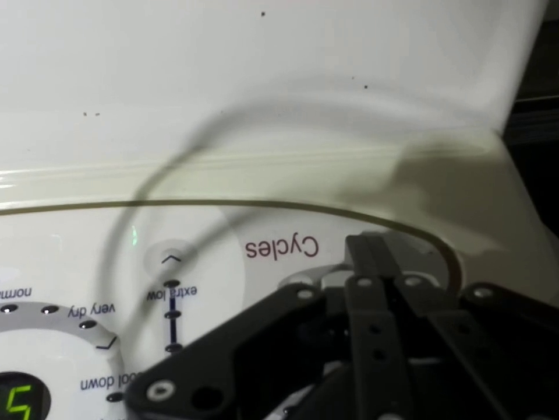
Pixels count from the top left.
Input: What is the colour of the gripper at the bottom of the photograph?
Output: The gripper is black.
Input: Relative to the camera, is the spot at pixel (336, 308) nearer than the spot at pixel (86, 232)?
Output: yes
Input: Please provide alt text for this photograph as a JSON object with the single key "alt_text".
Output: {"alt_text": "A robotic gripper positioned over an appliance control panel whose printed labels appear upside down."}
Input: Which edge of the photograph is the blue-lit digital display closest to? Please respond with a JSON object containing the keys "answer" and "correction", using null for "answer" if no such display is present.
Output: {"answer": null, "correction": "The digital display is lit in green, not blue; it is located at the lower left of the photograph."}
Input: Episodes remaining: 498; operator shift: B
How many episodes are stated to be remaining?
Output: 498 episodes
